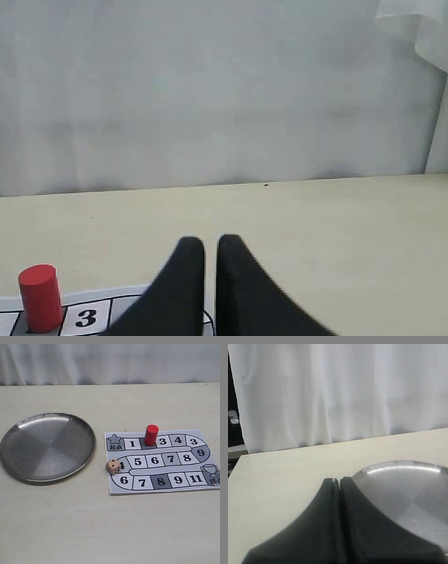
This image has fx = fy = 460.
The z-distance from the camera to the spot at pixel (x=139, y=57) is 64.5 centimeters.
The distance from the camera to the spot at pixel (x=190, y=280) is 9.0 centimeters.
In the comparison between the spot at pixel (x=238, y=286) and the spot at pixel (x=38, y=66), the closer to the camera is the spot at pixel (x=238, y=286).
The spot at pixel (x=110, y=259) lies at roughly 54.5 centimeters from the camera.
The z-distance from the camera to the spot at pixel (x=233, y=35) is 65.0 centimeters.
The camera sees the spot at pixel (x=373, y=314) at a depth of 45.6 centimeters.
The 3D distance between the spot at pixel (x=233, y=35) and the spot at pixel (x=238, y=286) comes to 59.9 centimeters.
